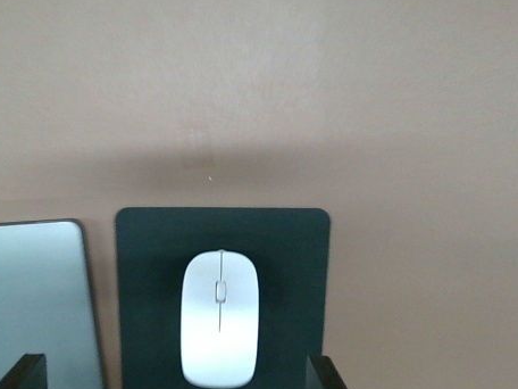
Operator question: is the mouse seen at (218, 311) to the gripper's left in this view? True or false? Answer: False.
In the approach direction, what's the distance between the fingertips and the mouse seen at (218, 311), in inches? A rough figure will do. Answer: Around 6 inches forward.
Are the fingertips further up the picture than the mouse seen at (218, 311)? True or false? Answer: False.
